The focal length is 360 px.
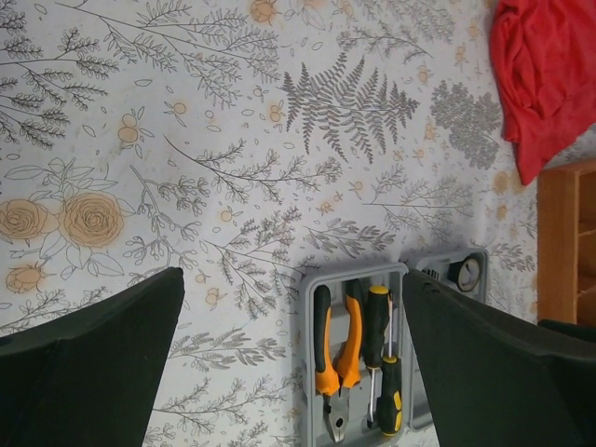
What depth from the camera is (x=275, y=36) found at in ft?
0.980

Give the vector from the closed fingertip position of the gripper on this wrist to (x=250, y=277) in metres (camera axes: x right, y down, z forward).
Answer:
(-0.038, 0.024, 0.164)

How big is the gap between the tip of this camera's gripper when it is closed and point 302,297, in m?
0.175

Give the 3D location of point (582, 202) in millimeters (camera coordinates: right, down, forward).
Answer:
(415, -38, 525)

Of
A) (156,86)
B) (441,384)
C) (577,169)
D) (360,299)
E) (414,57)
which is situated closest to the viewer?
(441,384)

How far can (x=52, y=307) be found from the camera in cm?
24.7

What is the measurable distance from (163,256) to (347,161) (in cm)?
18.6

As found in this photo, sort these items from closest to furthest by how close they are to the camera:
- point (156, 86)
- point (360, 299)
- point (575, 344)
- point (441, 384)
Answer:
point (575, 344) < point (441, 384) < point (156, 86) < point (360, 299)

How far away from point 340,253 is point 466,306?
0.255 m

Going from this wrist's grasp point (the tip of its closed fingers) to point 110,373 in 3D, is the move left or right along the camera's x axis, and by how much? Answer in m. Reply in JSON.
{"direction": "left", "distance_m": 0.045}

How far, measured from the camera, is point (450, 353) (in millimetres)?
103

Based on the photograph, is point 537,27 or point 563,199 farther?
point 563,199

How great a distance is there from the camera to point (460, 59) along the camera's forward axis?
400 millimetres

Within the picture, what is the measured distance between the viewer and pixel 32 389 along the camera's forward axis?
6.5 cm

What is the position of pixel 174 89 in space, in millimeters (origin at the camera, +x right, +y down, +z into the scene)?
(-93, -103, 267)

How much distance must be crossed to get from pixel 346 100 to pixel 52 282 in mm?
281

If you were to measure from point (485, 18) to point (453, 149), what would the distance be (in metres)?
0.157

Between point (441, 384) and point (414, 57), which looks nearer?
point (441, 384)

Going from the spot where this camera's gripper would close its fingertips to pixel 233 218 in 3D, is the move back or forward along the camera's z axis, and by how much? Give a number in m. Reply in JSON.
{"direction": "forward", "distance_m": 0.151}

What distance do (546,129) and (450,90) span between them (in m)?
0.167

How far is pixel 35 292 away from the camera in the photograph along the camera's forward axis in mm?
241

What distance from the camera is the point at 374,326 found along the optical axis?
34.5 centimetres

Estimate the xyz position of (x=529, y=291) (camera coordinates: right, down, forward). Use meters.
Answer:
(0.332, 0.090, 0.519)

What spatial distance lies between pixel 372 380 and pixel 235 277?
18.3 centimetres

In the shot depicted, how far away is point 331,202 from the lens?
34.3 centimetres

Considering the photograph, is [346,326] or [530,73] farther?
[530,73]

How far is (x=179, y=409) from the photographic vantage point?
0.297m
